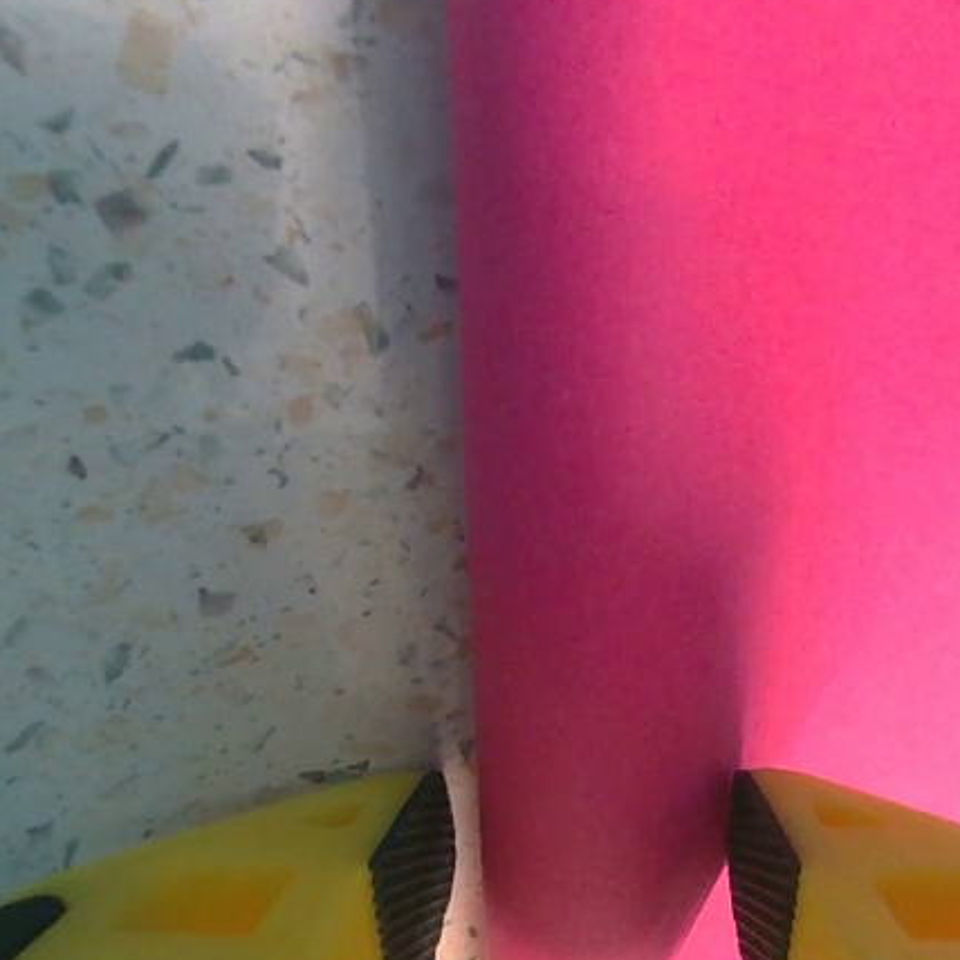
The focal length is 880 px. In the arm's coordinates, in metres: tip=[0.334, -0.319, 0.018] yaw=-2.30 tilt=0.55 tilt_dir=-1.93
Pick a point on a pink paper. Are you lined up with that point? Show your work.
Pink paper: pixel (759, 180)
Where the gripper would land: (583, 808)
Error right in the image ≈ 0.011 m
Error up in the image ≈ 0.063 m
Image right, in the arm's axes = (cos(yaw), sin(yaw)) = (cos(-2.30), sin(-2.30)) = (-0.666, -0.746)
Image up, in the arm's axes = (-sin(yaw), cos(yaw)) = (0.746, -0.666)
Move = error right × image right + error up × image up = 0.011 × (-0.666, -0.746) + 0.063 × (0.746, -0.666) = (0.040, -0.050) m
New position = tip + move = (0.334, -0.319) + (0.040, -0.050) = (0.374, -0.369) m
Length of the move = √(0.040² + (-0.050)²) = 0.064 m
Lined up (within 0.02 m)? 0.064 ≥ 0.02, so no
